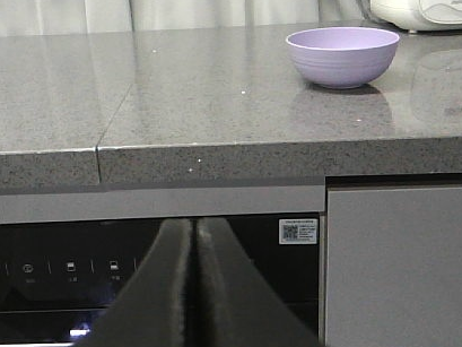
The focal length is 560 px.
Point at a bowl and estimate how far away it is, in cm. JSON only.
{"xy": [338, 58], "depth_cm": 64.2}
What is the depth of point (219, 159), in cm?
55.5
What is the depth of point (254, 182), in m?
0.57
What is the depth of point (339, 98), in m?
0.66
